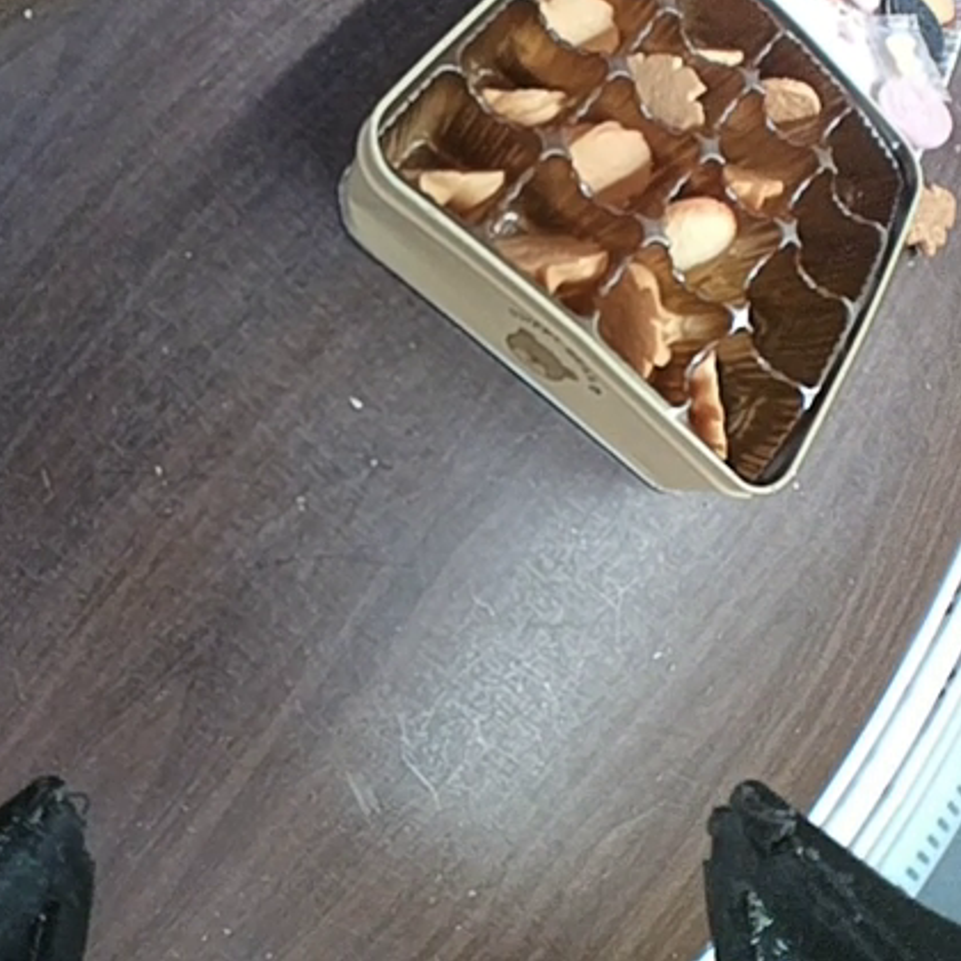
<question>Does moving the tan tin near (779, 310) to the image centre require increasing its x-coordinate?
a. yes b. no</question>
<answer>b</answer>
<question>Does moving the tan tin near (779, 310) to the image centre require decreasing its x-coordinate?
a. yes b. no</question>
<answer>a</answer>
